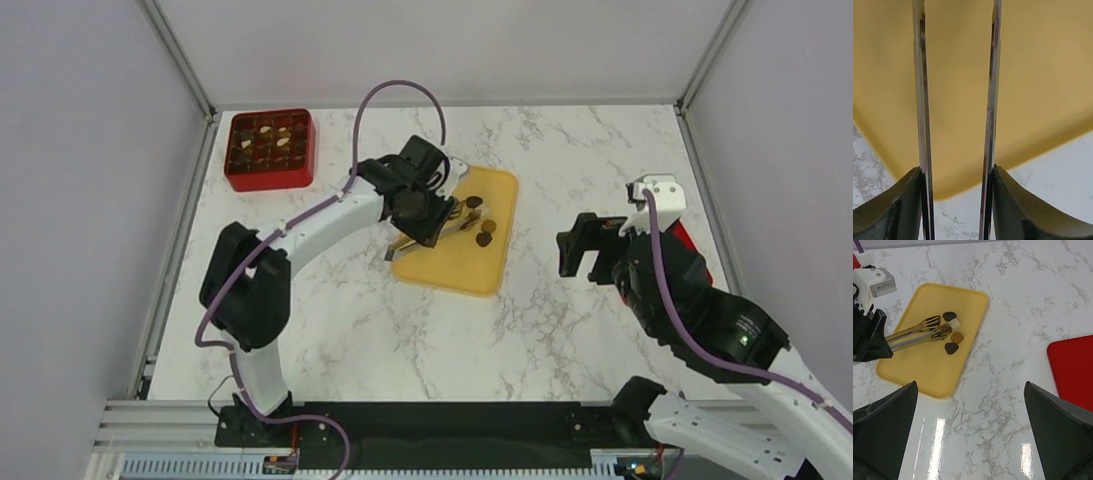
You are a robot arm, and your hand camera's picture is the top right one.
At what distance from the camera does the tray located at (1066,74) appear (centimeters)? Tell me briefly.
From the lens, the tray located at (1066,74) is about 22.2 cm away.
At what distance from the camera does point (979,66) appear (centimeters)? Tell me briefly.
From the lens, point (979,66) is about 21.2 cm away.
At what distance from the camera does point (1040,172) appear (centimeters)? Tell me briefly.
From the lens, point (1040,172) is about 25.4 cm away.
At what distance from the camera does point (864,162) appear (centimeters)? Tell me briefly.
From the lens, point (864,162) is about 23.2 cm away.
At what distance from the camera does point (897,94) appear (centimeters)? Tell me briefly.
From the lens, point (897,94) is about 21.2 cm away.
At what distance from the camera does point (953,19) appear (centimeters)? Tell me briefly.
From the lens, point (953,19) is about 19.9 cm away.
